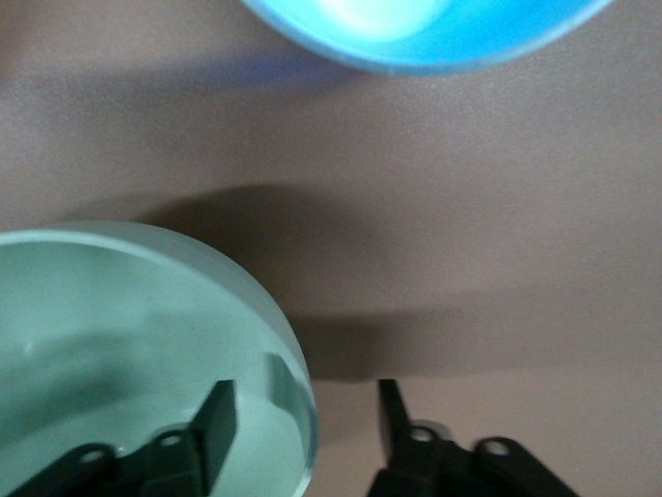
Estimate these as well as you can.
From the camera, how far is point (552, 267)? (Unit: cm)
16
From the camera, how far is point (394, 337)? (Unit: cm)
17
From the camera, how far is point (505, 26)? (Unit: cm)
11
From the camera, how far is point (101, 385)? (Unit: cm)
18
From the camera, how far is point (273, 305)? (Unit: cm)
14
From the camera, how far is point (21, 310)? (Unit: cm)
15
